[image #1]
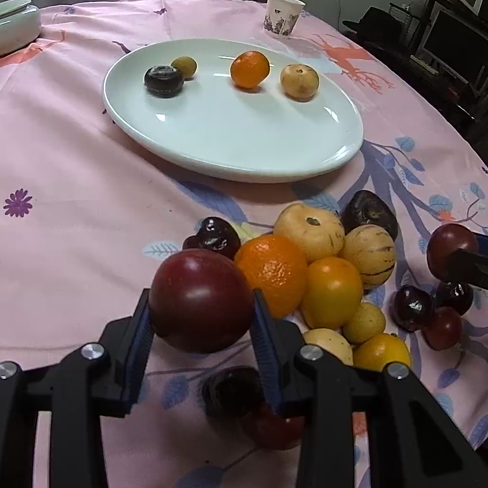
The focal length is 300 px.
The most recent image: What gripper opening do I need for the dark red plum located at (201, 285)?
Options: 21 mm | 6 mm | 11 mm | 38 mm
38 mm
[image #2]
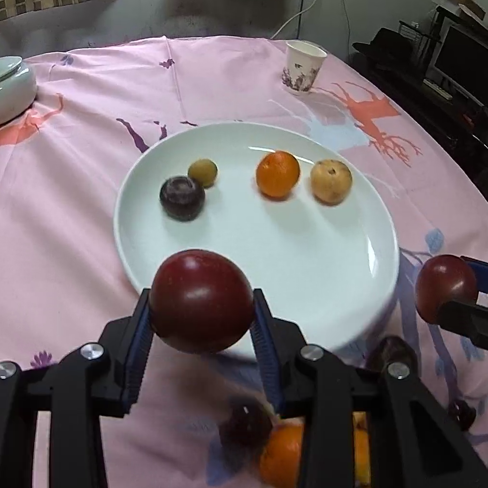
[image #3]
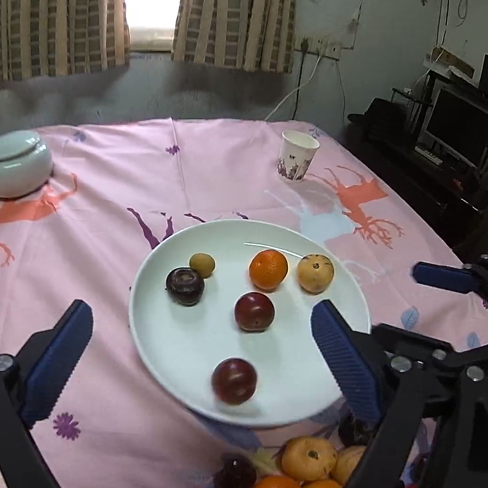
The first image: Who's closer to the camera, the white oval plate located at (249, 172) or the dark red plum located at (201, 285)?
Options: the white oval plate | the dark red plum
the dark red plum
